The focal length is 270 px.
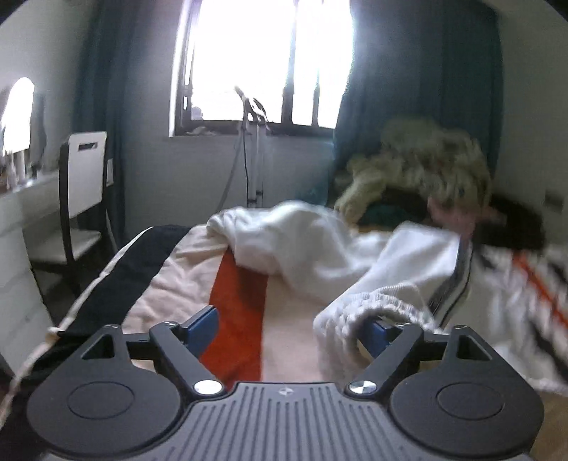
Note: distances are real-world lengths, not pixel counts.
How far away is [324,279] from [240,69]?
1.70m

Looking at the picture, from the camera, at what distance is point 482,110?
1402 mm

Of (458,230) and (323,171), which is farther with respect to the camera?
(323,171)

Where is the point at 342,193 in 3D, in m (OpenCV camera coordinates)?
(0.306, -0.301, 1.454)

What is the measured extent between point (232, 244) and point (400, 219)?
39.23 inches

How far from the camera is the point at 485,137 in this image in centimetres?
148.6

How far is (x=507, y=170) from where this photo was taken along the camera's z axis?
147.8 cm

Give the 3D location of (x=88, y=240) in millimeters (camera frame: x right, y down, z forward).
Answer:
(-998, -29, 1041)

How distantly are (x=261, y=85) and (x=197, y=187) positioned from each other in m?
0.82

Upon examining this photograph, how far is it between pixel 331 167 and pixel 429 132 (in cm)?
64.8

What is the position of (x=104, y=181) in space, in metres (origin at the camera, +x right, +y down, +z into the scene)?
(-0.933, -0.328, 1.075)

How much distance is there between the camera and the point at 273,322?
358mm

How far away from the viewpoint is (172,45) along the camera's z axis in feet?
4.12

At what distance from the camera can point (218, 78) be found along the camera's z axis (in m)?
1.50

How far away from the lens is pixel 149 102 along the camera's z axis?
4.559 feet

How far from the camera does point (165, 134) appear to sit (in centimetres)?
148.5

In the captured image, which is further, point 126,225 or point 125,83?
point 126,225

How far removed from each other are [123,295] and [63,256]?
3.157 ft

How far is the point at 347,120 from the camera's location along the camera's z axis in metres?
1.43

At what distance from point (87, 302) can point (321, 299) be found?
0.37 metres
